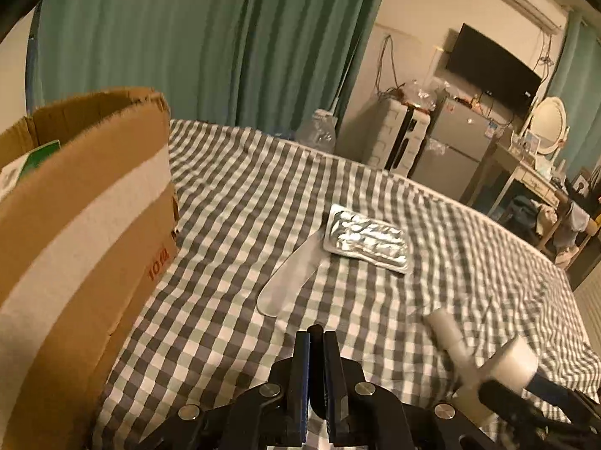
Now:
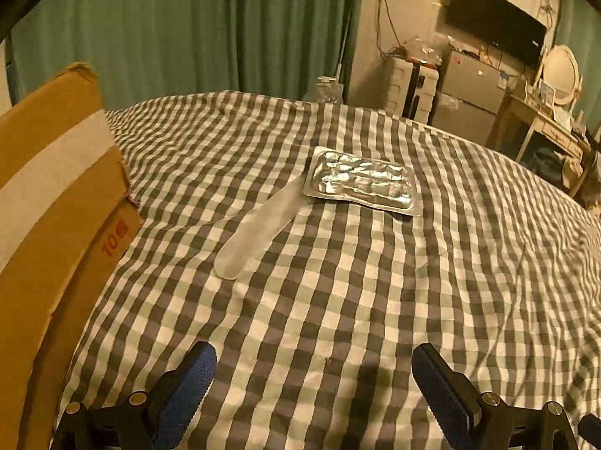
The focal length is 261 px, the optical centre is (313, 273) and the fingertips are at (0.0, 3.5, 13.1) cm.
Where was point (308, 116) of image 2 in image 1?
[322, 169]
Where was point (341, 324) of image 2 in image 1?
[354, 356]
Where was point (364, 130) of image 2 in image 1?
[369, 190]
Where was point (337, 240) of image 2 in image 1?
[351, 290]
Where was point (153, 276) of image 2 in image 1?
[198, 306]
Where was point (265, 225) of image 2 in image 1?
[295, 273]
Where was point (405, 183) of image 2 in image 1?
[402, 245]
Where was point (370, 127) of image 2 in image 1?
[374, 187]
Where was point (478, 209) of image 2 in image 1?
[456, 268]
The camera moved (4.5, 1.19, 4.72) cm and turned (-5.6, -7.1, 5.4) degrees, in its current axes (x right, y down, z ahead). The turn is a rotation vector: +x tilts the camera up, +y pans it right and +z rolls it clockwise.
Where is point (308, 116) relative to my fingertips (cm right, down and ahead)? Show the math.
Same point in image 1: (322, 169)
Lens distortion: significant, but it mostly cancels in the depth
Corrected for the turn = (322, 169) rotated by (5.6, 7.1, -5.4) degrees = (344, 135)
Shift in x = 344 - 308 = 36 px
Pixels from centre = 344 - 313 = 31 px
Depth = (focal length * move right - pixels from centre * move ahead) / shift = (261 * 4.5 - 31 * 4.72) / 36 = (1174.5 - 146.32) / 36 = 1028.18 / 36 = 28.6 cm
Right of the camera ~ -0.7 cm
Down from the camera ~ -19.8 cm
Offset = (right, down, depth) - fingertips = (-0.7, -19.8, 28.6) - (0.0, 3.5, 13.1) = (-0.7, -23.3, 15.5) cm
Between the fingers? no
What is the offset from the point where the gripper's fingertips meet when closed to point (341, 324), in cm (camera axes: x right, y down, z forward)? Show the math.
Same point in image 1: (354, 356)
Lens distortion: small
Corrected for the turn = (354, 356) rotated by (5.6, 7.1, -5.4) degrees = (393, 325)
Shift in x = 393 - 341 = 52 px
Pixels from centre = 393 - 313 = 80 px
Depth = (focal length * move right - pixels from centre * move ahead) / shift = (261 * 4.5 - 80 * 4.72) / 52 = (1174.5 - 377.6) / 52 = 796.9 / 52 = 15.3 cm
Right of the camera = (x - centre x) * depth / focal length = (341 - 313) * 15.3 / 261 = 1.6 cm
Down from the camera = (y - centre y) * depth / focal length = (324 - 273) * 15.3 / 261 = 3.0 cm
Offset = (right, down, depth) - fingertips = (1.6, 3.0, 15.3) - (0.0, 3.5, 13.1) = (1.6, -0.5, 2.2) cm
Between the fingers? no
